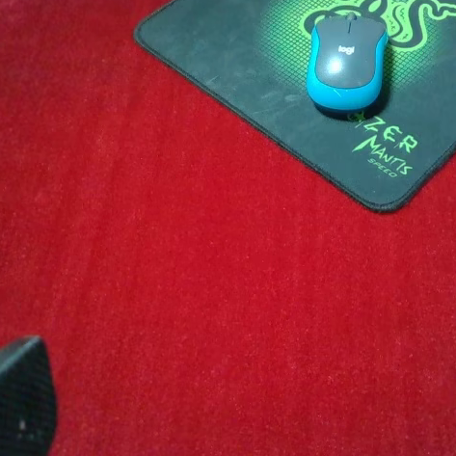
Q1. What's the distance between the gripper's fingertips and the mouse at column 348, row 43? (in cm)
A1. ~34.5 centimetres

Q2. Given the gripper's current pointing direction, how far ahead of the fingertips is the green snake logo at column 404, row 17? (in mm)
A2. ~412 millimetres

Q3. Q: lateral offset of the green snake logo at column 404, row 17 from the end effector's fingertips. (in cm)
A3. right: 10.7 centimetres

